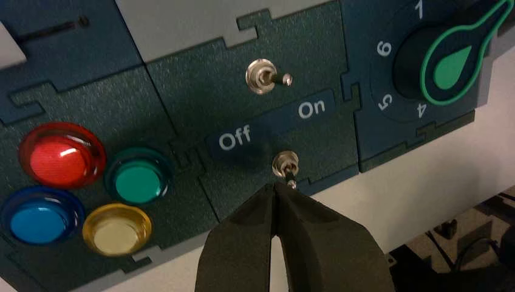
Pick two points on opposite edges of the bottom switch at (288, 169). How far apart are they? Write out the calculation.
Physical size ≈ 1.6 cm
Edges: (272, 169), (299, 169)
Size in pixels = 299 − 272 = 27 px
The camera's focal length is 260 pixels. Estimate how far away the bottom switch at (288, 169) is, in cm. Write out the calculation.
Depth = focal length × physical size / size in pixels = 260 × 1.6 / 27 = 15.4 cm
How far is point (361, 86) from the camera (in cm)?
15.4
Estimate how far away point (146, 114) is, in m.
0.124
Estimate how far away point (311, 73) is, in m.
0.142
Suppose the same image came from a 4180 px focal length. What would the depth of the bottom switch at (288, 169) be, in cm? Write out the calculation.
Depth = focal length × physical size / size in pixels = 4180 × 1.6 / 27 = 247.7 cm
